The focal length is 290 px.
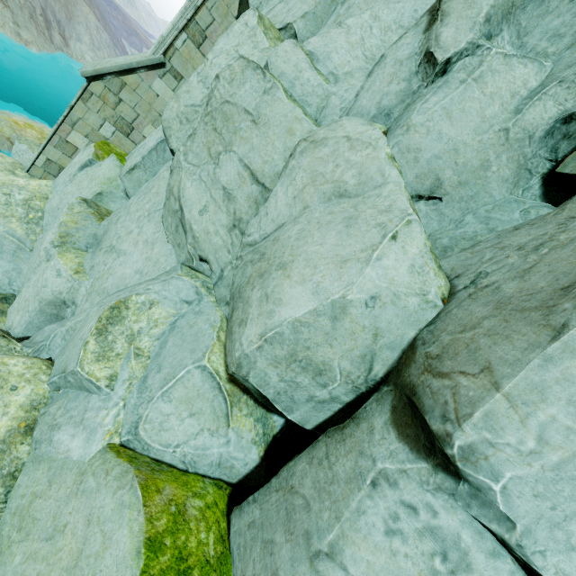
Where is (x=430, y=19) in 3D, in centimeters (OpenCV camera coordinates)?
(120, -226, 242)

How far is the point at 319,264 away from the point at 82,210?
18.9ft

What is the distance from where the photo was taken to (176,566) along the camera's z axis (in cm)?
222

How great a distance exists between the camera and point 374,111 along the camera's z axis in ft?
8.49

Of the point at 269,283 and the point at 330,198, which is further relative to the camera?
the point at 330,198

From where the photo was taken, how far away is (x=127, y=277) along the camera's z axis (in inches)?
180

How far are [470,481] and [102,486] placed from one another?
9.55 ft

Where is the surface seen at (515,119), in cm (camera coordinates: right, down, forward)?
(167, -124, 211)

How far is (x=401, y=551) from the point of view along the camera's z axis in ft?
4.57

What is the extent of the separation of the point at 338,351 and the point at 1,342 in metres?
5.11

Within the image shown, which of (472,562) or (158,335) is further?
(158,335)

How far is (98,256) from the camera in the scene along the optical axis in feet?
17.5

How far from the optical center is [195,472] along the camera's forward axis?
9.65 ft

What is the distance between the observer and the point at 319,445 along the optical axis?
2070 millimetres

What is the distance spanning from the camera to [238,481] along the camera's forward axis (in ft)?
10.1

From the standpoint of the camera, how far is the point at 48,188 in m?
7.52

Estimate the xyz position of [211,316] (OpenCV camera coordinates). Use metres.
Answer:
(-0.92, 0.34, 3.43)

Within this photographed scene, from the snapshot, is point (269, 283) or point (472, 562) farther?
point (269, 283)

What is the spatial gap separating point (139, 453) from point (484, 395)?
10.2ft

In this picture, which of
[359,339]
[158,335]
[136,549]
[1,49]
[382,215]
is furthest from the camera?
[1,49]

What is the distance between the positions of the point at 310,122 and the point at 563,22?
2.10 m

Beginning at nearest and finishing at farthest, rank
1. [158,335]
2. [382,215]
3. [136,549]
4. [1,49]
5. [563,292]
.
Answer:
[563,292] < [382,215] < [136,549] < [158,335] < [1,49]

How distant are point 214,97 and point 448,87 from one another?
2689 millimetres
